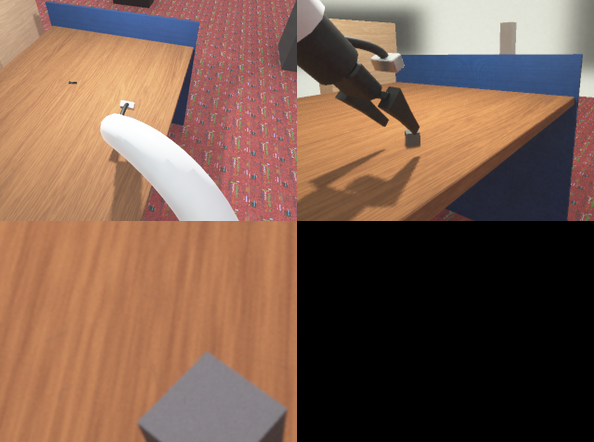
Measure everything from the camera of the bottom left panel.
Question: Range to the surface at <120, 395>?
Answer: 0.170 m.

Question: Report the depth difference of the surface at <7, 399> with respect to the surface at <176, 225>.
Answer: -0.028 m.

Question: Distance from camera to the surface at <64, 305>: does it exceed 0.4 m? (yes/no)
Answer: No.

